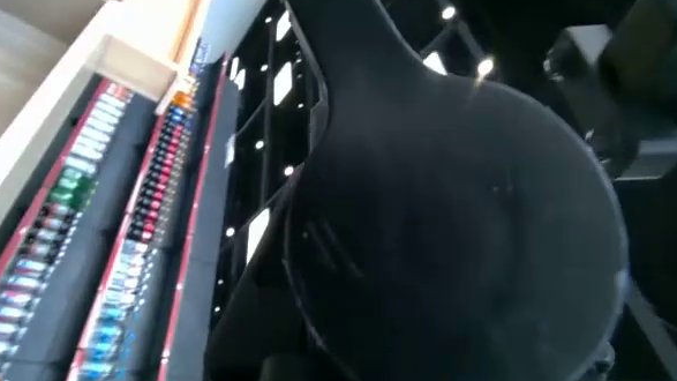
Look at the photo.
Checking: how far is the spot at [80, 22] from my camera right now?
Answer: 80.7 centimeters or so.
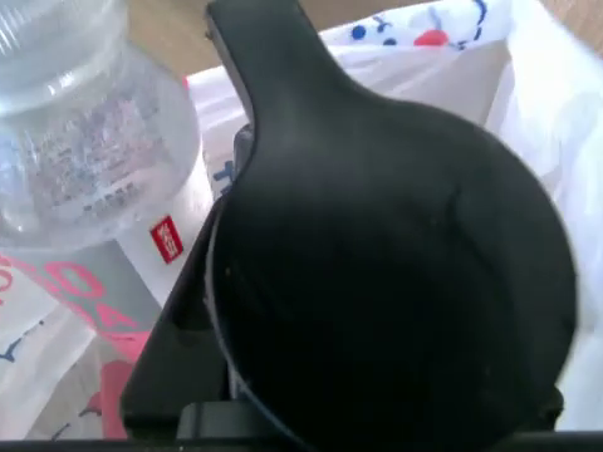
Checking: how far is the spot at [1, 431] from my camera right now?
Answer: 16.7 centimeters or so.
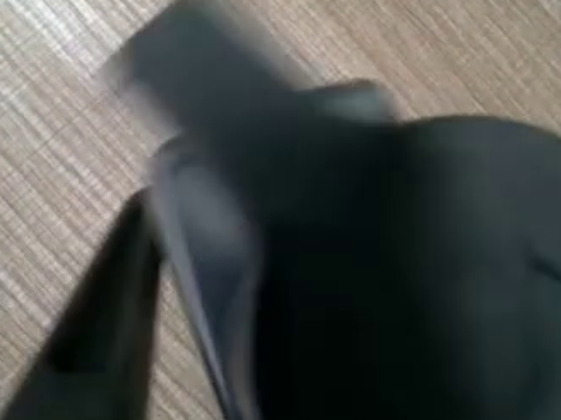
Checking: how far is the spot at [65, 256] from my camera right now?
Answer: 15.6 centimeters or so.
